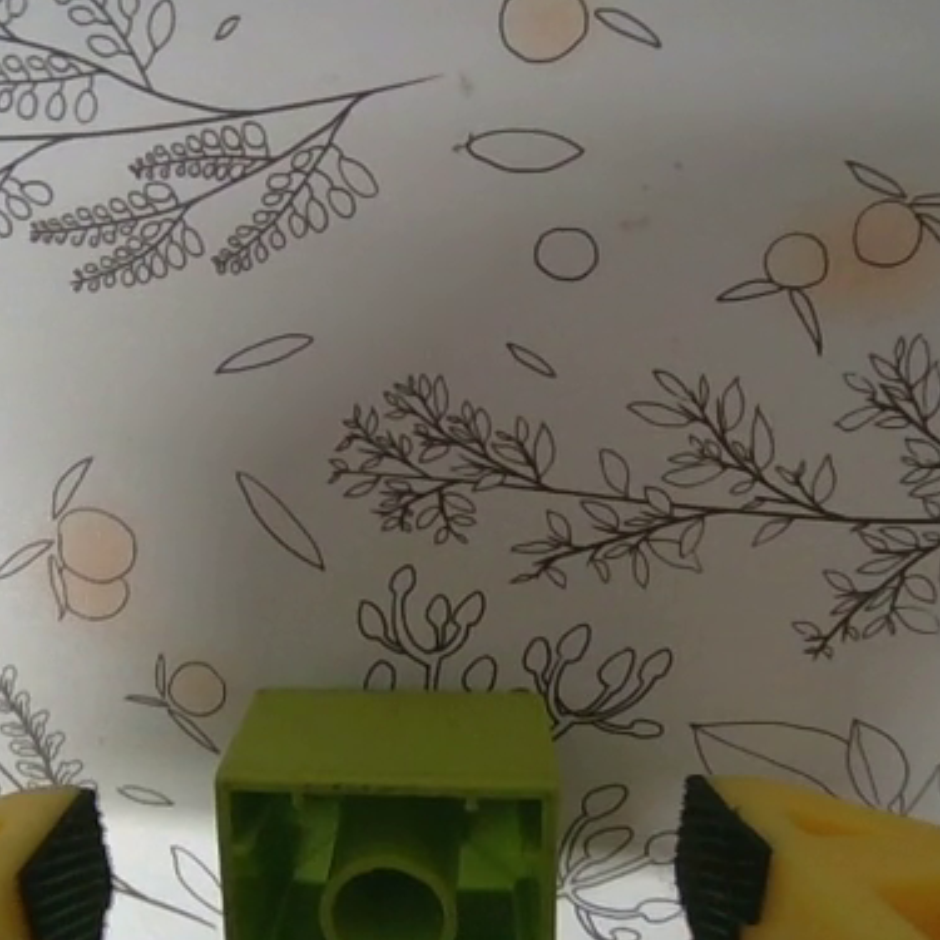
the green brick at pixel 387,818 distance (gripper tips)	0.6 cm
